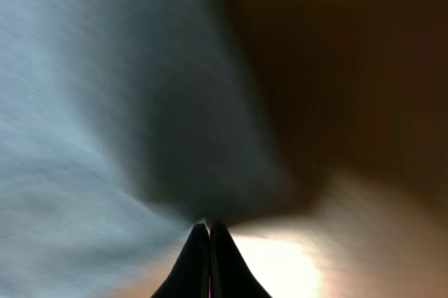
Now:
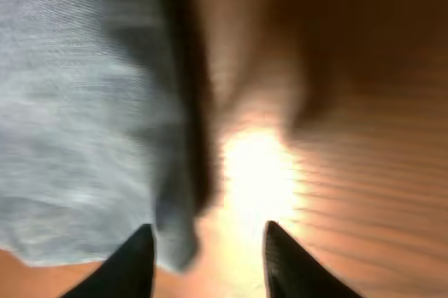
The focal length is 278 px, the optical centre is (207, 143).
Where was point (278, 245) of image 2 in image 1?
on the gripper
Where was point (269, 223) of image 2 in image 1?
on the gripper
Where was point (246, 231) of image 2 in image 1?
out of view
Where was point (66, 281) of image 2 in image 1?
out of view
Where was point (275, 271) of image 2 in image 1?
on the gripper
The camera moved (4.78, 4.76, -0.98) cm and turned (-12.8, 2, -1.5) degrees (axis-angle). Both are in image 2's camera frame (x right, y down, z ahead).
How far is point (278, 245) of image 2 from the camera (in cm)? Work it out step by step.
Same point in image 1: it moves with the camera, so can't triangulate
Depth ≈ 7.6 cm
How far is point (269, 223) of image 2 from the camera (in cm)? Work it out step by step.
Same point in image 1: it moves with the camera, so can't triangulate
Depth ≈ 9.1 cm
